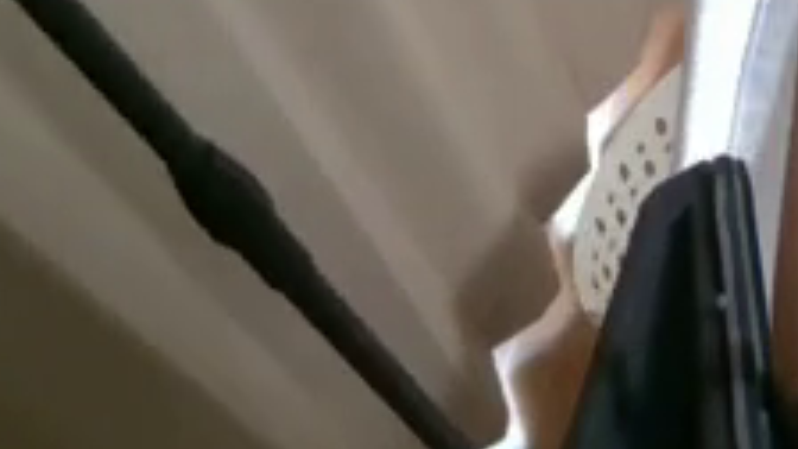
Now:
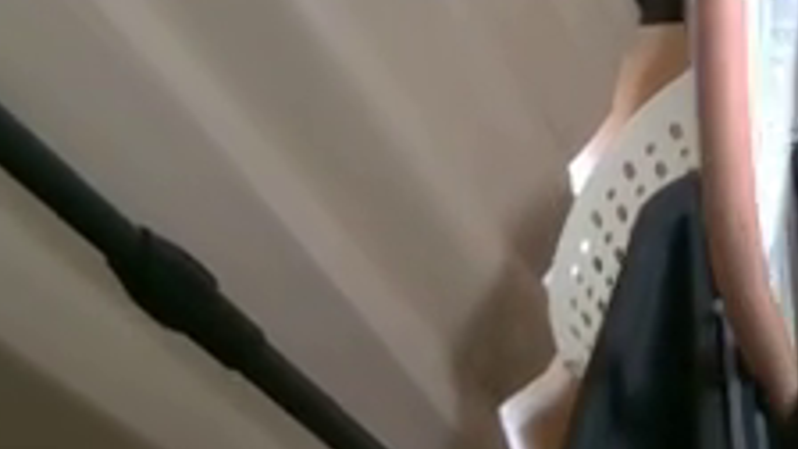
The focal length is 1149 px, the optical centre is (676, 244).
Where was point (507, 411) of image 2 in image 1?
[501, 354]
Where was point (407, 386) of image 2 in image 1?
[416, 321]
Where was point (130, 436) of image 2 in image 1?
[136, 341]
